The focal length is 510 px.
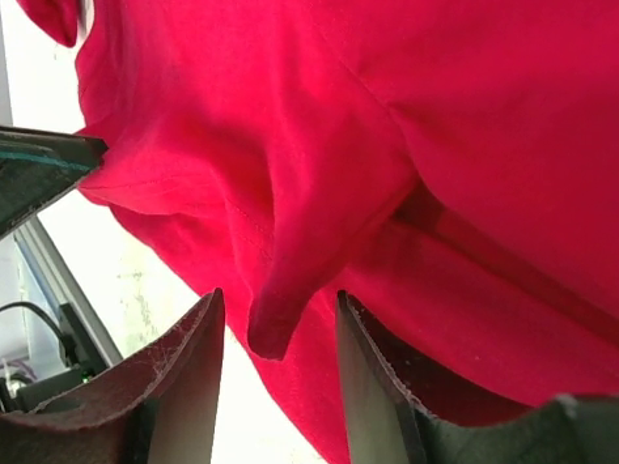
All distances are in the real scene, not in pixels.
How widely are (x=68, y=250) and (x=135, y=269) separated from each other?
16.4 centimetres

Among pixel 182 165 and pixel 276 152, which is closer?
pixel 276 152

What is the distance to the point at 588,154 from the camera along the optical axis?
10.1cm

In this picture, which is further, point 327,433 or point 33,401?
point 33,401

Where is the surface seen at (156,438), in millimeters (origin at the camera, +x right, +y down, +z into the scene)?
(-21, 29, 70)

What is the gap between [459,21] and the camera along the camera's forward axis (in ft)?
0.366

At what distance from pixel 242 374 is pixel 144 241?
3.54 inches

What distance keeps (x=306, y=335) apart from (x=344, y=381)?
0.057 metres

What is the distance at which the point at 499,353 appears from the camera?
0.124 metres

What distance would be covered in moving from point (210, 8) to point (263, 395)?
0.167m

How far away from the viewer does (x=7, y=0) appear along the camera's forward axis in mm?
441

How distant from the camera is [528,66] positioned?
0.103m

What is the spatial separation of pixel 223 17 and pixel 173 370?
0.434ft

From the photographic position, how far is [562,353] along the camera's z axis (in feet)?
0.377

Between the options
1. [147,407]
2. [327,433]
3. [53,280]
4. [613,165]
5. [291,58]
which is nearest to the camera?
[147,407]

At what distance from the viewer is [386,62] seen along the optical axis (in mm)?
124

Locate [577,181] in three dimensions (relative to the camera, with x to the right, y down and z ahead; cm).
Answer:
(5.3, -1.0, 10.3)

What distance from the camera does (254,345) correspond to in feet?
0.467

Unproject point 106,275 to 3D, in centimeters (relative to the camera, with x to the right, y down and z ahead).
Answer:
(-15.5, 3.3, 38.4)

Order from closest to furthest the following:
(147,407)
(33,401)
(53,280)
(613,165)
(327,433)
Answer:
(147,407) → (613,165) → (327,433) → (33,401) → (53,280)

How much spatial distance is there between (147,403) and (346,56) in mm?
96

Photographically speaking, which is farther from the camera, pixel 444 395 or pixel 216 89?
pixel 216 89

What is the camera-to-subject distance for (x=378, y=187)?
0.133 meters
